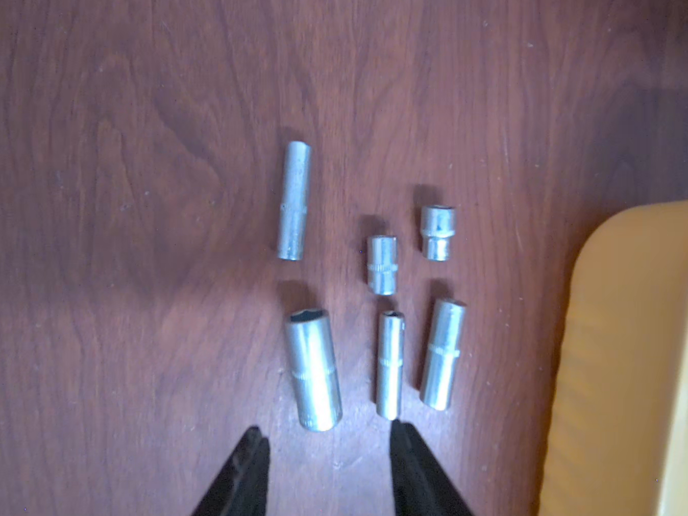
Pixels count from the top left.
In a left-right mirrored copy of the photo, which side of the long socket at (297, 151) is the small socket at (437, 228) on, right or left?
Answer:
left
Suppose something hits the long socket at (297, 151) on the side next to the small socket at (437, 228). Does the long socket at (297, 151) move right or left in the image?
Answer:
left
